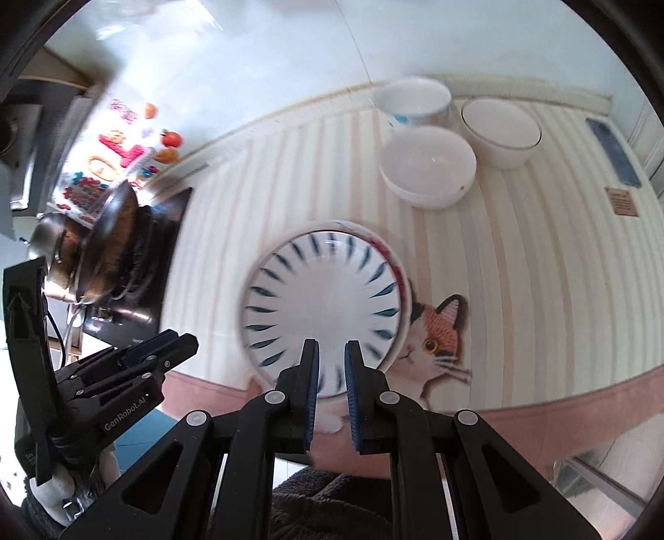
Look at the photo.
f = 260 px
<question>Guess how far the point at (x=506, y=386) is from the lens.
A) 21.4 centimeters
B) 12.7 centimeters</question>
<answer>A)</answer>
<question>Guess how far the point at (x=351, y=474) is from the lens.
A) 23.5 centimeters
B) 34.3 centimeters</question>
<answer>A)</answer>
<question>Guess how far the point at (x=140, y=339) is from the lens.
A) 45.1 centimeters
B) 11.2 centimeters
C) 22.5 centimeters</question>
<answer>A)</answer>
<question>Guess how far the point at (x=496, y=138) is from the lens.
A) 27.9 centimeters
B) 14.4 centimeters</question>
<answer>A)</answer>
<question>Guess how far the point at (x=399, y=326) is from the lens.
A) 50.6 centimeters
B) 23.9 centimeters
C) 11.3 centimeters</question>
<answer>B)</answer>
